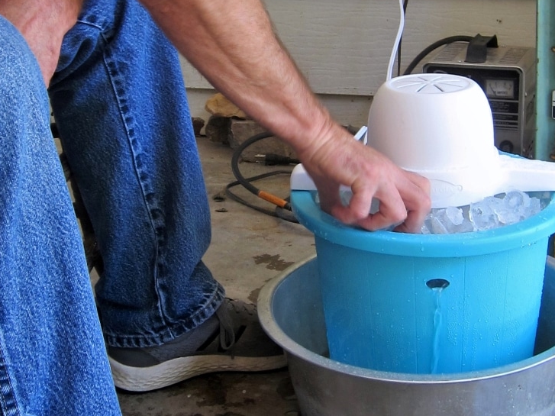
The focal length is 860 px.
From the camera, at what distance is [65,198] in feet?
2.44

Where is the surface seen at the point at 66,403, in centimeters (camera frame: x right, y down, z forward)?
(-18, 17, 75)

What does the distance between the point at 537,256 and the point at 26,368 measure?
1.87 ft

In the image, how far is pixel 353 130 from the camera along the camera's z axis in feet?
7.05

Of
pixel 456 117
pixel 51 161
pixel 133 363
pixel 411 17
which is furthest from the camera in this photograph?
pixel 411 17

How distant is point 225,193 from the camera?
76.3 inches

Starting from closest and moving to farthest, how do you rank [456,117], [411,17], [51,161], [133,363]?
[51,161], [456,117], [133,363], [411,17]

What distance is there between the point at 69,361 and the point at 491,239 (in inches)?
17.2

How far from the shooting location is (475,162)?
3.15 feet

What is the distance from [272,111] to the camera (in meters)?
0.85

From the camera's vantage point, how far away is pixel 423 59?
6.44 ft

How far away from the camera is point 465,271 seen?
922 millimetres

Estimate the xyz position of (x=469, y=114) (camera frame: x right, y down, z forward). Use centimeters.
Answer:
(21, -10, 95)

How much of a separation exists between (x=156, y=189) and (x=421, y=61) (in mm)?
1030

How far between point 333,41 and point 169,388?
1.13 m

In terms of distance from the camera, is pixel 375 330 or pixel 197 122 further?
pixel 197 122

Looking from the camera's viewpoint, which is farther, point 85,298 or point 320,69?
point 320,69

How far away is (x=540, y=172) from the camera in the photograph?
99 cm

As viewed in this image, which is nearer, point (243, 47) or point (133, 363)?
point (243, 47)

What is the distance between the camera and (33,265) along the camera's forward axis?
2.37 feet

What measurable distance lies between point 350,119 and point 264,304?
1157mm

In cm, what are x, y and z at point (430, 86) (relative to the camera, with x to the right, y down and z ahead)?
(18, -14, 98)

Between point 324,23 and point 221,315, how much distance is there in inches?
41.3
